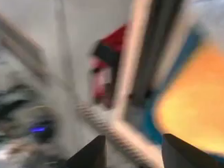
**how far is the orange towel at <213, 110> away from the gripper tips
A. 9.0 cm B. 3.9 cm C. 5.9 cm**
C.

